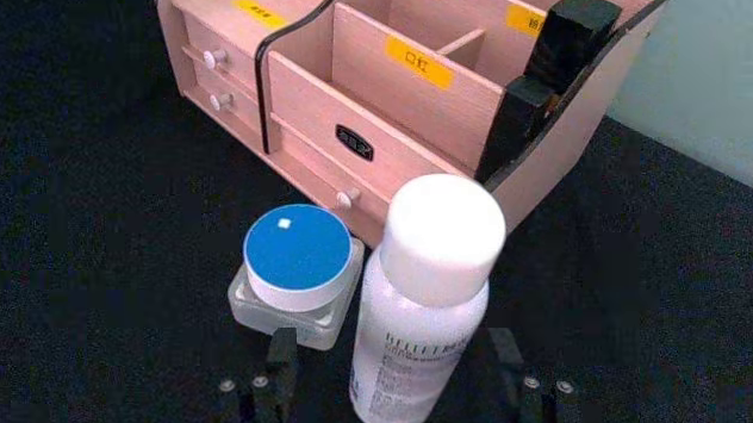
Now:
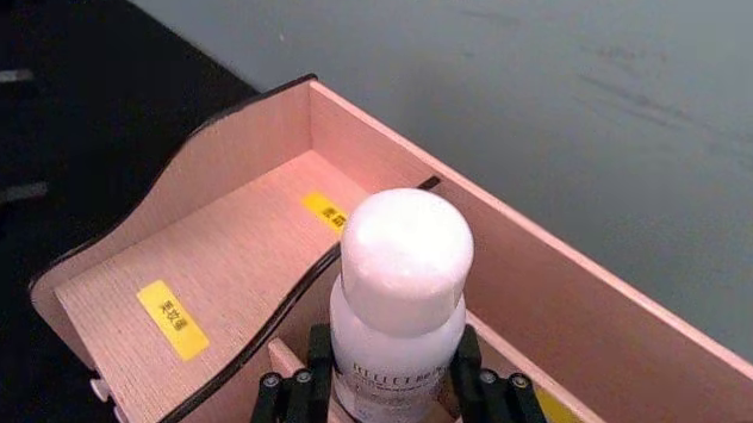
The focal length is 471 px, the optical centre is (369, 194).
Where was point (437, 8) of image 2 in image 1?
out of view
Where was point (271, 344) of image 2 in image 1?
[337, 3]
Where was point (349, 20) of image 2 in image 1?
out of view
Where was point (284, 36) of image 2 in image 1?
out of view
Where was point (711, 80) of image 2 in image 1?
out of view
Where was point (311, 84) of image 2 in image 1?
out of view
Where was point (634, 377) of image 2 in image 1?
hidden
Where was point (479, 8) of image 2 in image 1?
out of view
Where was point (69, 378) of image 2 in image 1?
[167, 98]
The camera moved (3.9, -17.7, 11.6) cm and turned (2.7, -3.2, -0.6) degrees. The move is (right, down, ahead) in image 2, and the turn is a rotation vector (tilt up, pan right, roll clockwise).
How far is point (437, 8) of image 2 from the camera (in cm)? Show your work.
In image 1: out of view, so can't triangulate
Depth by eye ≈ 30.7 cm
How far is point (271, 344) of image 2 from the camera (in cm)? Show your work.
In image 1: (337, 3)
Lens distortion: small
With the camera's turn undone = (337, 3) rotated by (-2.7, 3.2, 0.6) degrees = (366, 29)
Shift in y = 29 − 344 = -315 px
Pixels from centre = 29 − 194 = -165 px
Depth = (focal length × move down − pixels from centre × move ahead) / shift = (471 × (-17.7) − (-165) × 11.6) / (-315) = (-8336.7 − (-1914)) / (-315) = -6422.7 / (-315) = 20.4 cm
